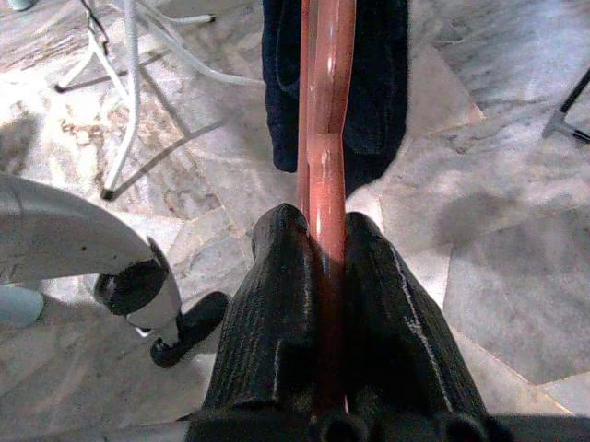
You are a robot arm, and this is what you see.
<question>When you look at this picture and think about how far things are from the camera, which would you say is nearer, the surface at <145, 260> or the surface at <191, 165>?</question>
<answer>The surface at <145, 260>.</answer>
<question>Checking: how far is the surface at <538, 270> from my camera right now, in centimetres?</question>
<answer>About 75.7 cm.</answer>
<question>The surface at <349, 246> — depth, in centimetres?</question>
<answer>About 8.0 cm.</answer>
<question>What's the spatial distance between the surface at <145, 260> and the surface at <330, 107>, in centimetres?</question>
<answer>About 44.5 cm.</answer>
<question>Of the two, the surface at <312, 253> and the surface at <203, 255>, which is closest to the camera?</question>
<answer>The surface at <312, 253>.</answer>
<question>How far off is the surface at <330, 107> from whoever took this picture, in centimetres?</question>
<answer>About 8.7 cm.</answer>
